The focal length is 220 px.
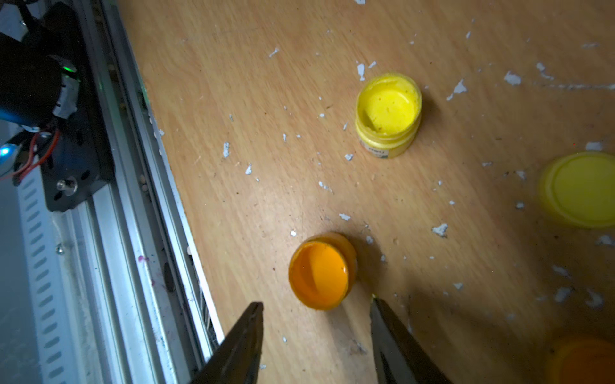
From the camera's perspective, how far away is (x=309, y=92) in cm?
15.1

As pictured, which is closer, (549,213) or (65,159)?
(549,213)

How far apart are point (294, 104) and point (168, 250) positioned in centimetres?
16.1

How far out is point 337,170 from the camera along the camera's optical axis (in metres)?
0.139

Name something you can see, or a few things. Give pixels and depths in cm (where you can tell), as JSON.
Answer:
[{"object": "orange jar", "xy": [320, 271], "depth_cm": 10.5}, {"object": "yellow jar", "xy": [387, 115], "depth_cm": 10.6}, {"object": "yellow lid", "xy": [579, 189]}, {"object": "table", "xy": [266, 100], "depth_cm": 16.0}]

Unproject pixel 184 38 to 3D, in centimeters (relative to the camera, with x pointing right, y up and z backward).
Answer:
(-11.3, 12.6, -19.1)

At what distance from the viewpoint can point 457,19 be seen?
0.129 meters

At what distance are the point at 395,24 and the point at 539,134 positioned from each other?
101 millimetres

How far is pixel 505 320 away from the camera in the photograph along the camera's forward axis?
0.352ft

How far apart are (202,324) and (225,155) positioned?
12.9cm

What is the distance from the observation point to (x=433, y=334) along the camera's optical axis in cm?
11.5

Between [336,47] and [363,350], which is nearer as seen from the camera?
[363,350]

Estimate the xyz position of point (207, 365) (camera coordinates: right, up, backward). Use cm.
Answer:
(-3.2, -5.0, -6.6)

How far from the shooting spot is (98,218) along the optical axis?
0.624ft

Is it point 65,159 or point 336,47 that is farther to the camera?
point 65,159

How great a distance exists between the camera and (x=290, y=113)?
0.502ft

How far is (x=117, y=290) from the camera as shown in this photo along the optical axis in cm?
17.6

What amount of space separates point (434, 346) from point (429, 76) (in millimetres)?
143
